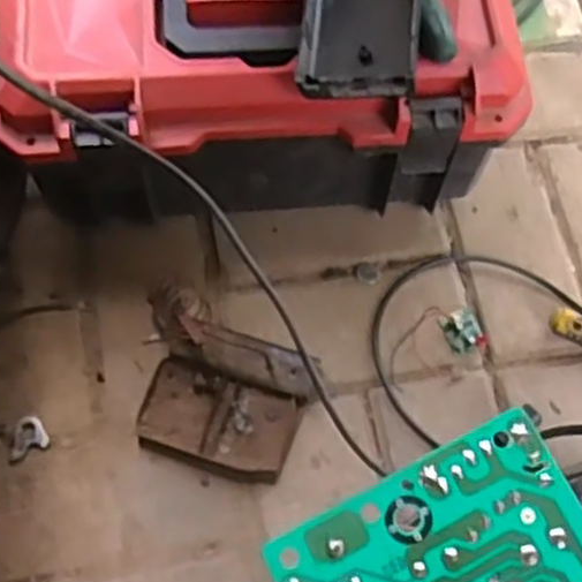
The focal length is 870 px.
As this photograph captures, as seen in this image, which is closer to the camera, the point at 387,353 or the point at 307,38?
the point at 307,38

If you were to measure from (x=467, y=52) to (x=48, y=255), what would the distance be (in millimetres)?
357

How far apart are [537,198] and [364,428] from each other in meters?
0.26

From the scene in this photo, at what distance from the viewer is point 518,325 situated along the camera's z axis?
27.18 inches

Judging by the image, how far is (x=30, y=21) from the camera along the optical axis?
0.58 m

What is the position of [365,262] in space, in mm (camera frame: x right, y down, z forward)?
(61, -23, 699)

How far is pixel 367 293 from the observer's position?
0.69 meters

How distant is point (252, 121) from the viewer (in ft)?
1.93

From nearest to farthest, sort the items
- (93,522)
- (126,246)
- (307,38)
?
(307,38) < (93,522) < (126,246)

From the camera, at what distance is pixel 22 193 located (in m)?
0.71

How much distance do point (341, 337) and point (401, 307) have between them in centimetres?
5.5

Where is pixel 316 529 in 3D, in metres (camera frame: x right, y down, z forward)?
(0.005, 0.051, 0.183)

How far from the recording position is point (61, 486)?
2.089ft

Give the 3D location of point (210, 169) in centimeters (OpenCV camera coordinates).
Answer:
(-5.9, -9.0, 65.0)

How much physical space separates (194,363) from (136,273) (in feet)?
0.30

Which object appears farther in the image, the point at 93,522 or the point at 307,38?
the point at 93,522

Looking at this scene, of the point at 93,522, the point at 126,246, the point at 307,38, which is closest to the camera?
the point at 307,38

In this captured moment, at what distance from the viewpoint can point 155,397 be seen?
653 millimetres

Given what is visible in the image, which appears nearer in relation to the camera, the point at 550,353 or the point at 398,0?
the point at 398,0

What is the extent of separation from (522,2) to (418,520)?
2.461 feet

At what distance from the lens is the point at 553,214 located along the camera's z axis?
73.3 centimetres

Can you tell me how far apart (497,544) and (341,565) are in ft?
0.11

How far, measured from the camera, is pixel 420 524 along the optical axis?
184 millimetres
